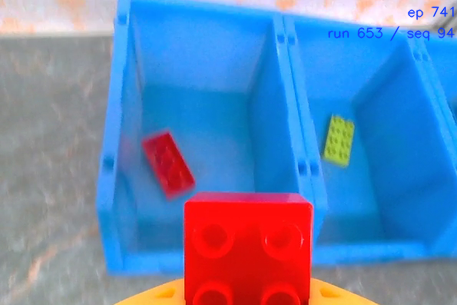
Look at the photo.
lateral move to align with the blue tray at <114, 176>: 8.8 centimeters left
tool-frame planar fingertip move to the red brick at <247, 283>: 0.0 centimeters right, then 2.3 centimeters up
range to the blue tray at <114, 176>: 20.0 centimeters
